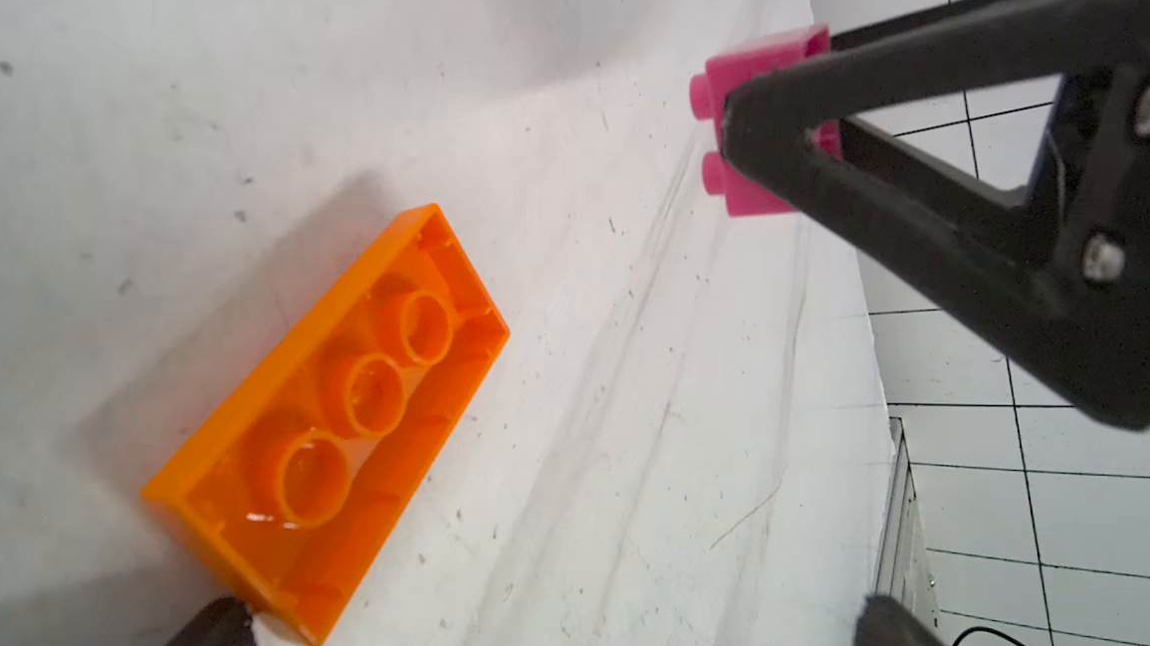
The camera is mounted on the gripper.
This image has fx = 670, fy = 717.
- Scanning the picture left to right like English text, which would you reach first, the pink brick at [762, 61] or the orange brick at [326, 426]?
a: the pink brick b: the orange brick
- b
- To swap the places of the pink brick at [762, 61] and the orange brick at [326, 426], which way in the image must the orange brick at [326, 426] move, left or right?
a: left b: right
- b
